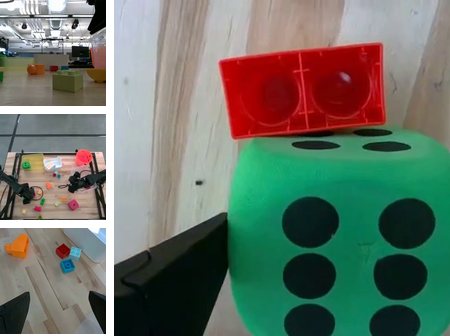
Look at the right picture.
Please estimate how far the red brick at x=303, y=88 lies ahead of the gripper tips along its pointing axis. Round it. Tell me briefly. 2 cm from the fingertips.
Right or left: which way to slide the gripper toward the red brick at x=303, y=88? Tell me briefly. I'd say left.
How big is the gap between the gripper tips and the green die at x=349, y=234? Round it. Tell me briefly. Looks like 2 cm.
